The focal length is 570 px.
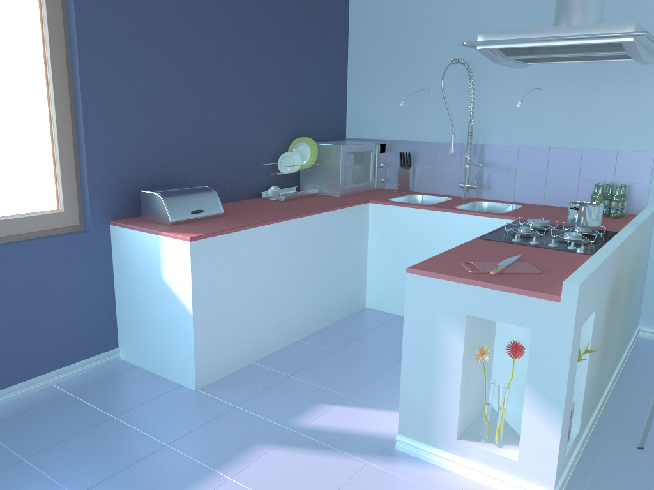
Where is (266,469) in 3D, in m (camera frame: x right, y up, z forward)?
(-0.23, -0.84, 2.12)

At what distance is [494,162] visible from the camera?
3.82m

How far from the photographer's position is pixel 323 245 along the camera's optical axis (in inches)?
134

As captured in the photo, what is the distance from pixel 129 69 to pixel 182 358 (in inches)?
57.6

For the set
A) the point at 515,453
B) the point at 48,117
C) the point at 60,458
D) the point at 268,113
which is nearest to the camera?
the point at 515,453

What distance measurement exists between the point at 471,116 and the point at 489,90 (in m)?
0.23

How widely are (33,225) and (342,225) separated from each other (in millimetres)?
1718

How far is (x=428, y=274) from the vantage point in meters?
2.06

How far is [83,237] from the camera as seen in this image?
2.77 m

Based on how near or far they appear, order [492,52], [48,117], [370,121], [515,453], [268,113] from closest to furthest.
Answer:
[515,453] → [492,52] → [48,117] → [268,113] → [370,121]

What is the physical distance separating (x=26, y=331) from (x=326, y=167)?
2.10m

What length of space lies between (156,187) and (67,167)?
0.50m

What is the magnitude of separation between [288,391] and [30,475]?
112 cm

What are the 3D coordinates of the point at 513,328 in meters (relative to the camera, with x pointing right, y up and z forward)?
(0.75, -0.34, 2.27)

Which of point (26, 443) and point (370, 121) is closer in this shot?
point (26, 443)

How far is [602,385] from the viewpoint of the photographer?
2538 mm

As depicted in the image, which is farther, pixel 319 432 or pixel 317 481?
pixel 319 432

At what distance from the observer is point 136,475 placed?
2.08m

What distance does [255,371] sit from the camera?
2921 mm

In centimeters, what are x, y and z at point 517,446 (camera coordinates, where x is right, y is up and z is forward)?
(70, -74, 207)

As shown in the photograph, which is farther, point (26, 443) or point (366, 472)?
point (26, 443)

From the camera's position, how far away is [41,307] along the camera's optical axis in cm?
265

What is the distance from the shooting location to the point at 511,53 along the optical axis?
2.49 meters
